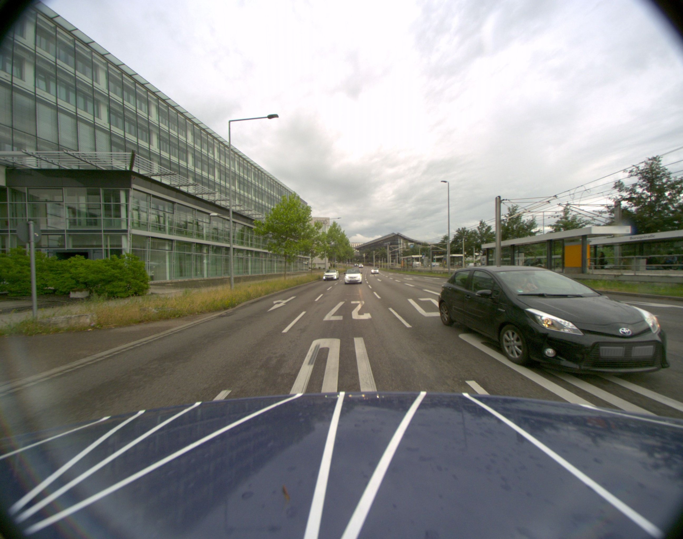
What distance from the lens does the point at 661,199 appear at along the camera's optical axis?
28.0 metres

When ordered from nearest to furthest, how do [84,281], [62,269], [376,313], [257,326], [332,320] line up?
[257,326], [332,320], [376,313], [84,281], [62,269]

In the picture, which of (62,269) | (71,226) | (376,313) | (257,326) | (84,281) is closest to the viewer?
(257,326)

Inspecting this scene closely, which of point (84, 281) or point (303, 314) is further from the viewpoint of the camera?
point (84, 281)

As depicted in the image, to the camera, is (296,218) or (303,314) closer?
(303,314)

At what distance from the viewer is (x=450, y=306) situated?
18.4 feet

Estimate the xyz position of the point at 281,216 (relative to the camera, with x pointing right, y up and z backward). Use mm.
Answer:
(-5817, 5235, -22756)

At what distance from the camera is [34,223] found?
20838 millimetres

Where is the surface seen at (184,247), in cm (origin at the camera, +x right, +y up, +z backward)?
(-1689, 260, -2565)

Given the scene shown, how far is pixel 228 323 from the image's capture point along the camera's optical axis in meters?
8.02

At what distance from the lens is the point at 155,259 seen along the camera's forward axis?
2335cm

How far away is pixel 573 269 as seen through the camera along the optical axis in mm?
14839

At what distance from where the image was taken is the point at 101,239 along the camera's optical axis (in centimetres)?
2033

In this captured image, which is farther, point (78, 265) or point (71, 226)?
point (71, 226)

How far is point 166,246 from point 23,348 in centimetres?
2030

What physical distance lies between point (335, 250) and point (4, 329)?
4844 centimetres

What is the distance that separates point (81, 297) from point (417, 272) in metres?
42.6

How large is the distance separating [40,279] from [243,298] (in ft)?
34.6

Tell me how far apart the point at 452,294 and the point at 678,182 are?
139 ft

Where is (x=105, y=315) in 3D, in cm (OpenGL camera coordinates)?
(-702, -129, -709)

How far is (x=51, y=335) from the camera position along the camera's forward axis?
6.24m

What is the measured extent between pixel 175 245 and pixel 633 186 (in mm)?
53800

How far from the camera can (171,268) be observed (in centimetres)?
2302
